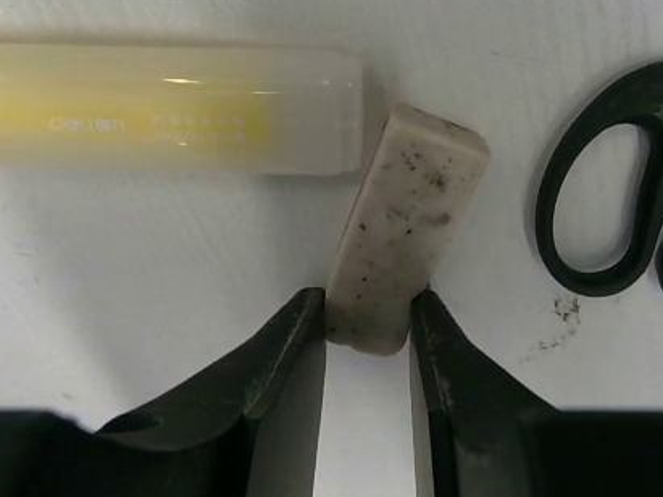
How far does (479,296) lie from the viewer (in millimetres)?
145

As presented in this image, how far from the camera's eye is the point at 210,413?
7.9 cm

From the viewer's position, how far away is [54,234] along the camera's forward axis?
5.81 inches

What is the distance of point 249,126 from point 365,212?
2.9 cm

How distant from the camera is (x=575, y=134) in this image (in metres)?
0.121

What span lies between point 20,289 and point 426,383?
11.0cm

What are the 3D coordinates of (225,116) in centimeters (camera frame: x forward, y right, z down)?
(11.5, -1.9, -2.4)

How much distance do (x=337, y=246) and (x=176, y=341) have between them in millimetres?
50

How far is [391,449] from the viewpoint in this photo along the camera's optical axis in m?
0.175

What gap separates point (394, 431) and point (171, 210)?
0.274ft

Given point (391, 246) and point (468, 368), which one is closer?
point (468, 368)

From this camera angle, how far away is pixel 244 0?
116 mm

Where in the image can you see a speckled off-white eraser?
[408, 215]

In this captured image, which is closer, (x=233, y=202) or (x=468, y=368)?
(x=468, y=368)

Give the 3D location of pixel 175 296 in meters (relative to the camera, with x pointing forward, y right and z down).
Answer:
(0.154, -0.037, 0.011)

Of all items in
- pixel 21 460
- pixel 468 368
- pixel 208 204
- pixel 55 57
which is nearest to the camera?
pixel 21 460

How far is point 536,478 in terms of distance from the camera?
3.4 centimetres

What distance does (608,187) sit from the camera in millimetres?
128
